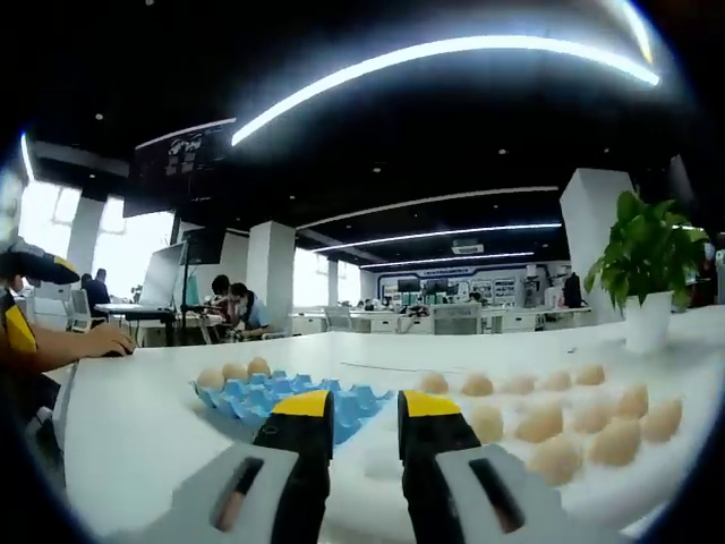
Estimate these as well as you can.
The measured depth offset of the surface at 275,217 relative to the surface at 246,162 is 5.6 ft.
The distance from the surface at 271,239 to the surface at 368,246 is 7.7 ft.
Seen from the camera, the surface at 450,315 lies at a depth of 6.5 ft.
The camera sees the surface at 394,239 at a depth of 17.6 ft.
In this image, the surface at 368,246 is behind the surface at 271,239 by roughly 4.3 ft.
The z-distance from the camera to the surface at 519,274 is 15.3 ft.
